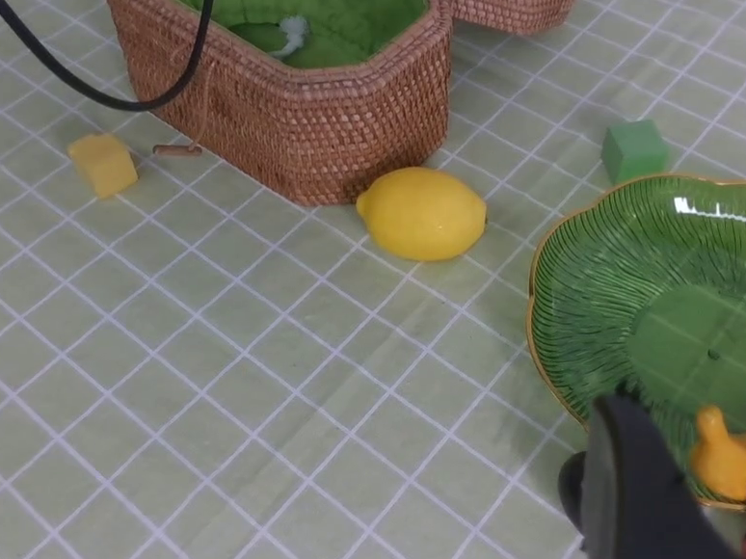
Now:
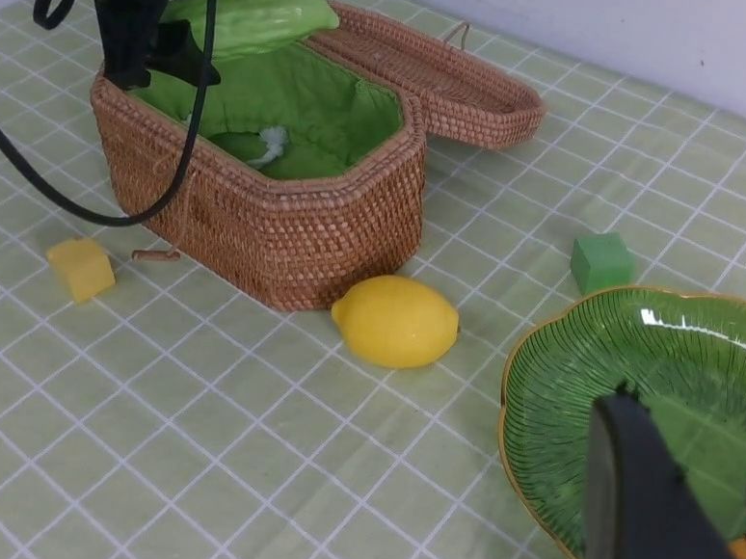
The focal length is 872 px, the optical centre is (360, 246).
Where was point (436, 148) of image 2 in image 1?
[462, 37]
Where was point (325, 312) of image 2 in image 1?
[350, 206]
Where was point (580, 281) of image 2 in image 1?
[612, 171]
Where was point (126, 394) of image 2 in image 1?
[154, 288]
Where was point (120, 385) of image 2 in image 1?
[148, 280]
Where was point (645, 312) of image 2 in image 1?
[678, 201]
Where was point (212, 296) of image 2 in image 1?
[236, 191]
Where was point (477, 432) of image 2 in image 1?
[505, 322]
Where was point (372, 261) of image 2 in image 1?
[397, 153]
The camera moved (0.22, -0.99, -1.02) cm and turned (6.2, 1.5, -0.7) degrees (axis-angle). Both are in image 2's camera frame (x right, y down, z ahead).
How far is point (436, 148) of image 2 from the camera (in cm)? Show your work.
Match in image 1: (462, 37)
Lens distortion: small
Without the rotation = (462, 37) rotated by (-6.2, -1.5, 0.7) degrees = (439, 136)
Disparity in y = 136 - 148 = -12 px
Pixels from centre = 136 - 246 = -110 px
Depth = (focal length * move down - pixels from centre * move ahead) / disparity = (872 * (-0.99) - (-110) * (-1.02)) / (-12) = (-863.28 - 112.2) / (-12) = -975.48 / (-12) = 81.3 cm
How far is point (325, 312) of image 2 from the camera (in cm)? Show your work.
Match in image 1: (350, 206)
Lens distortion: small
Without the rotation = (350, 206) rotated by (-6.2, -1.5, 0.7) degrees = (327, 300)
Disparity in y = 300 - 312 = -12 px
Pixels from centre = 300 - 246 = 54 px
Depth = (focal length * move down - pixels from centre * move ahead) / disparity = (872 * (-0.99) - 54 * (-1.02)) / (-12) = (-863.28 - (-55.08)) / (-12) = -808.2 / (-12) = 67.4 cm
